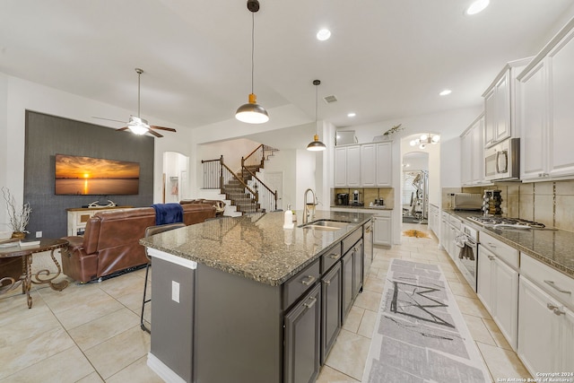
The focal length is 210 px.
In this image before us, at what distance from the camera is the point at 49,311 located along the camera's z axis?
218cm

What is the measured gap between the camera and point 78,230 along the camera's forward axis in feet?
16.4

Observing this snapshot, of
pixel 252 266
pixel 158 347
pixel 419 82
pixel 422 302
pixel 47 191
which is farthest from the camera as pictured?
pixel 47 191

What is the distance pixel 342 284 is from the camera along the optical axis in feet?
5.92

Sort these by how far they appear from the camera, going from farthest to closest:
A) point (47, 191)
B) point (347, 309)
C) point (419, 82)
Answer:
point (47, 191) → point (419, 82) → point (347, 309)

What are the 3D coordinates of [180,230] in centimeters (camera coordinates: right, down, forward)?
(-99, 37, 192)

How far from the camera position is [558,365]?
1.15 meters

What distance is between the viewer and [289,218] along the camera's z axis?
6.71ft

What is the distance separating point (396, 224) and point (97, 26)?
6.65 metres

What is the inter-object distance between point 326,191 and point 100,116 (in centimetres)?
628

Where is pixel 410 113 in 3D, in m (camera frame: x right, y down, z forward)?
(2.84, -1.80, 4.74)

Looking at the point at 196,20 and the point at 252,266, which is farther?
the point at 196,20

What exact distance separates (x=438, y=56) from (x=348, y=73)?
1.14 m

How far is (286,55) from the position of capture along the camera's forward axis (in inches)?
105

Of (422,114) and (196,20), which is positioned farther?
(422,114)

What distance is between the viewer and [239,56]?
271 cm

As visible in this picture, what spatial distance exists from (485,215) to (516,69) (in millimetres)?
1945

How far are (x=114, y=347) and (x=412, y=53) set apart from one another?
4446 millimetres

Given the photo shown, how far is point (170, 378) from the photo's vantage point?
55.8 inches

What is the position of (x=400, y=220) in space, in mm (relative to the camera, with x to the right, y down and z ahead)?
(2818, 713, 5109)

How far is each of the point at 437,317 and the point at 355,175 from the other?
3610mm

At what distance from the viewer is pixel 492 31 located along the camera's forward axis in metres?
2.27

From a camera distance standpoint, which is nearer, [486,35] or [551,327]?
[551,327]
